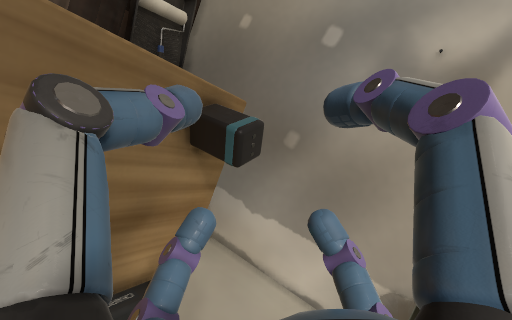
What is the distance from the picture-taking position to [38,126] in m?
0.067

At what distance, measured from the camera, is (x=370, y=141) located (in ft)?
2.950

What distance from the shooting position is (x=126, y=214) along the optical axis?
0.316 metres

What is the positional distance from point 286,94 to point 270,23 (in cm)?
31.6

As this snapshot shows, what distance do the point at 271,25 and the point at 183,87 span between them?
3.618ft

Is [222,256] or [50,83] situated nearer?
[50,83]

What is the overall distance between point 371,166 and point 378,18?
1.640 ft

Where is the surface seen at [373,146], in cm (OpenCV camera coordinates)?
(38.7, -4.4, 89.4)

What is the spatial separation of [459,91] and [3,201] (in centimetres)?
11.6

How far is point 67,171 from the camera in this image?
0.063 meters

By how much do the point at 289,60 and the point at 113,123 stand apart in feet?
3.469

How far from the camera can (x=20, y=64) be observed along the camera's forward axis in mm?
189

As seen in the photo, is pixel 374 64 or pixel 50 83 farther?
pixel 374 64

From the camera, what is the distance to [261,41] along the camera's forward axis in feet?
3.701

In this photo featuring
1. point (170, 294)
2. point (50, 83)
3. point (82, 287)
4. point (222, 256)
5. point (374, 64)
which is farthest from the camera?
point (222, 256)

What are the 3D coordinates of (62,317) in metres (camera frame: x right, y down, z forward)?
(-0.033, 0.027, 0.047)

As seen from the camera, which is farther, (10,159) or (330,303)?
(330,303)

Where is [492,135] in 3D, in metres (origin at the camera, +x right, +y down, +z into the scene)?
(0.056, -0.006, 0.065)

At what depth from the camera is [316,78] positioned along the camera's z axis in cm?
100.3

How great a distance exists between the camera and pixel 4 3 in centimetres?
17.2

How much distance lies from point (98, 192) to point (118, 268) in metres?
0.327

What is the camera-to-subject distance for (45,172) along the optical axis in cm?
6.0

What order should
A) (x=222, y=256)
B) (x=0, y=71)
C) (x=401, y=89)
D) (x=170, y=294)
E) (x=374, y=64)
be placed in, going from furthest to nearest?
(x=222, y=256) > (x=374, y=64) > (x=0, y=71) > (x=170, y=294) > (x=401, y=89)
